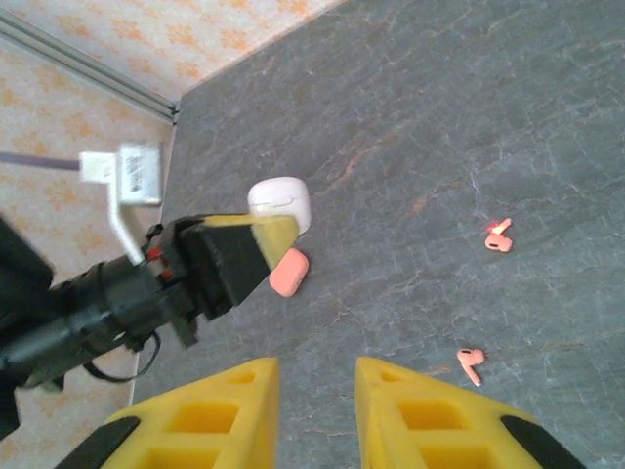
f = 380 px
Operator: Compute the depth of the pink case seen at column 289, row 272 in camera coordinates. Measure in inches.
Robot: Its depth is about 19.0 inches.
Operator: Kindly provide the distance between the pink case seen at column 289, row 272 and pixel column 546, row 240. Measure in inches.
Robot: The distance is about 11.2 inches.
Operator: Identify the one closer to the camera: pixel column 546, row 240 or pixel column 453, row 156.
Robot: The nearer one is pixel column 546, row 240.
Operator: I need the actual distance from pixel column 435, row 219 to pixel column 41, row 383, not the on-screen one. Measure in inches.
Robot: Roughly 14.1 inches.
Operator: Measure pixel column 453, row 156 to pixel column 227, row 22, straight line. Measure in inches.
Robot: Estimated: 18.5 inches.
